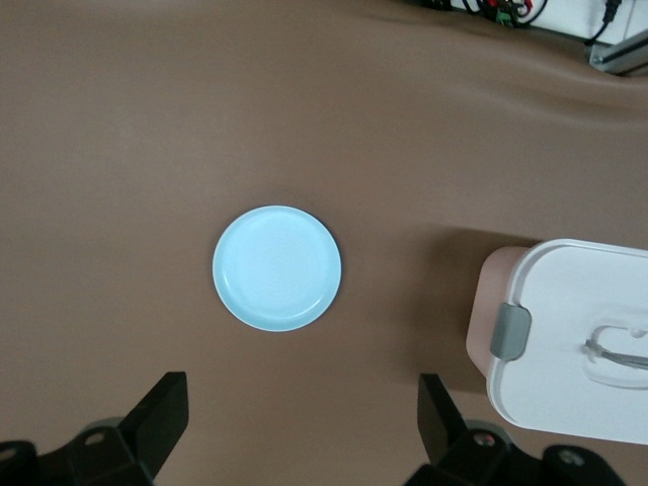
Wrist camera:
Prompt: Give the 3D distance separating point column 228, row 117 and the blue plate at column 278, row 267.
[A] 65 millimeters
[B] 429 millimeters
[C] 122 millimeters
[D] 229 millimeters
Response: [D] 229 millimeters

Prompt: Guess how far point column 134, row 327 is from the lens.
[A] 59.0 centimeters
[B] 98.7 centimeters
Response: [A] 59.0 centimeters

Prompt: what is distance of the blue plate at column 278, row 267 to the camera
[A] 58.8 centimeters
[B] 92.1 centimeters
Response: [A] 58.8 centimeters

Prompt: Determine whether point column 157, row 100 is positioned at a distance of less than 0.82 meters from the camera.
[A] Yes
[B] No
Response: [A] Yes

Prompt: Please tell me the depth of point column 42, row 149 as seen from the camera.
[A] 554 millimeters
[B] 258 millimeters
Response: [A] 554 millimeters

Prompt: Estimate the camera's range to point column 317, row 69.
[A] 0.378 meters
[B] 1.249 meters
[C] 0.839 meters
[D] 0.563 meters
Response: [D] 0.563 meters

